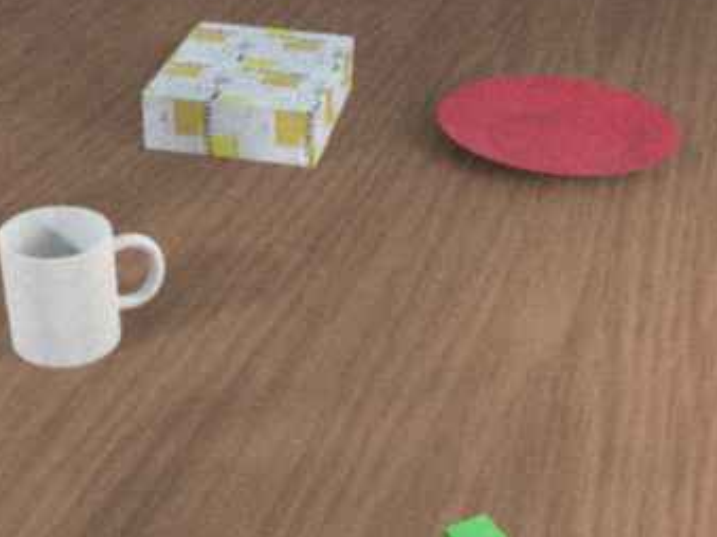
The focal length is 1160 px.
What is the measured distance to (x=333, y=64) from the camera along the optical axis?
1.178m

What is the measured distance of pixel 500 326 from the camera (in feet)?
2.914

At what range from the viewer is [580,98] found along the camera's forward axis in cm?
124.8

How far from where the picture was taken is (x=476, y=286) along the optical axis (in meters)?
0.937
